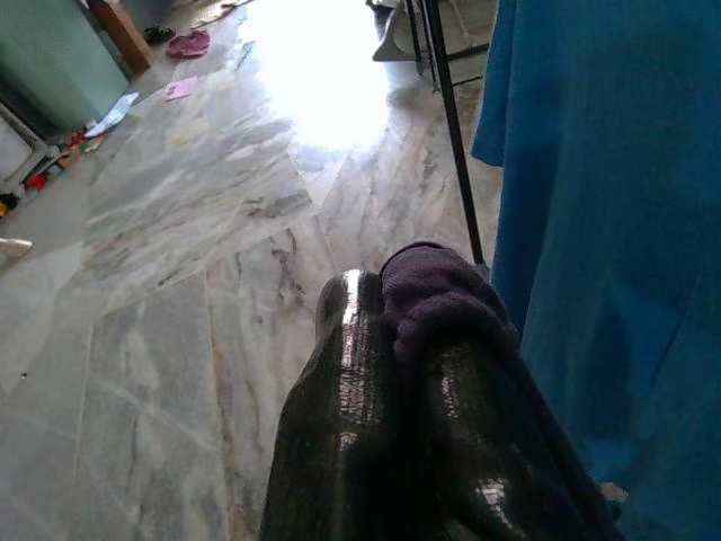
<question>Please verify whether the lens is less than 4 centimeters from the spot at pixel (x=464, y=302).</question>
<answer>No.</answer>
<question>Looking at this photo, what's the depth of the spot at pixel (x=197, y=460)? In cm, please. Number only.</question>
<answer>82.5</answer>
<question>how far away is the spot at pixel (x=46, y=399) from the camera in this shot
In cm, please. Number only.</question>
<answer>100.3</answer>
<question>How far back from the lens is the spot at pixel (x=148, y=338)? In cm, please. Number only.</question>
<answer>102.4</answer>
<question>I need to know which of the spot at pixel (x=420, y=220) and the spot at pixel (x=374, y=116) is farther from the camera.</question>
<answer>spot at pixel (x=374, y=116)</answer>
